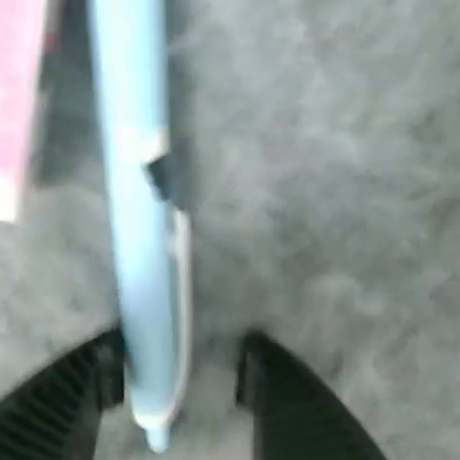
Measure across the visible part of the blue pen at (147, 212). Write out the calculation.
Real span ≈ 1.4 cm
Edges: (109, 216), (180, 209)
Apparent span = √((180 − 109)² + (216 − 209)²) = 71 px
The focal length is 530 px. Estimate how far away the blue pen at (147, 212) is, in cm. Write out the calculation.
Depth = focal length × real span ÷ apparent span = 530 × 1.4 ÷ 71 = 10.5 cm
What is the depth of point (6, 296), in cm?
11.6
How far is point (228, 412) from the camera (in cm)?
12.6
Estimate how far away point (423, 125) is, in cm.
9.7
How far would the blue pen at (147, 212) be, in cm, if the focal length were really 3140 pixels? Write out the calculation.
Depth = focal length × real span ÷ apparent span = 3140 × 1.4 ÷ 71 = 61.9 cm
